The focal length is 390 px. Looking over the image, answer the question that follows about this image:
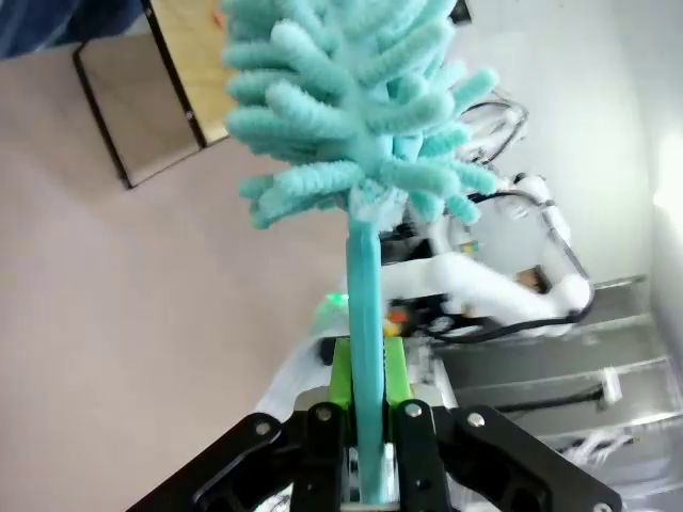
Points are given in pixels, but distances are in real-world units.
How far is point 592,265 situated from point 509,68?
223.3 cm

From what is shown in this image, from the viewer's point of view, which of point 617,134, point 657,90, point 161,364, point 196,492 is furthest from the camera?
point 617,134

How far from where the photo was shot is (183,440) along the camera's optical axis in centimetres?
44.5

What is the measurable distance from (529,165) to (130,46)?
360.8cm

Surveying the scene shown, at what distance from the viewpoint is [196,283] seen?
529 millimetres

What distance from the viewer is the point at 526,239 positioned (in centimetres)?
356.2

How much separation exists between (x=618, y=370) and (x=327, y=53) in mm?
3726

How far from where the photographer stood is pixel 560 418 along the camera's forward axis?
2.657 m

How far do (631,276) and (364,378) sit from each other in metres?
4.603

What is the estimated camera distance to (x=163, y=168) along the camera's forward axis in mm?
501

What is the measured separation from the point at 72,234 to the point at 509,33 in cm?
357.1

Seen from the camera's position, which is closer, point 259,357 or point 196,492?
point 196,492

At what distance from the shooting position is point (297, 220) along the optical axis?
789mm

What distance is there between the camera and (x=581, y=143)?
3013 millimetres

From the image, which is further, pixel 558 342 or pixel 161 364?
pixel 558 342

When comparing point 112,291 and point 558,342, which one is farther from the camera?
point 558,342

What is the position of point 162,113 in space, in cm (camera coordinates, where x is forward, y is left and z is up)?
(50.6, 26.8, 22.1)

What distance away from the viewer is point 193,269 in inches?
20.82

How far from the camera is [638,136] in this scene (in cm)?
271.0

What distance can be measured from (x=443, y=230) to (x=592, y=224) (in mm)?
2147

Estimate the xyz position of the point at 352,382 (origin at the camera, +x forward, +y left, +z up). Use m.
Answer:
(0.120, -0.003, -0.039)

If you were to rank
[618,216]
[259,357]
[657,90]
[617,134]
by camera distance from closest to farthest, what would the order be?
[259,357] → [657,90] → [617,134] → [618,216]

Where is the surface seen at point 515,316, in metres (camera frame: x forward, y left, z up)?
(0.923, -0.446, -0.140)
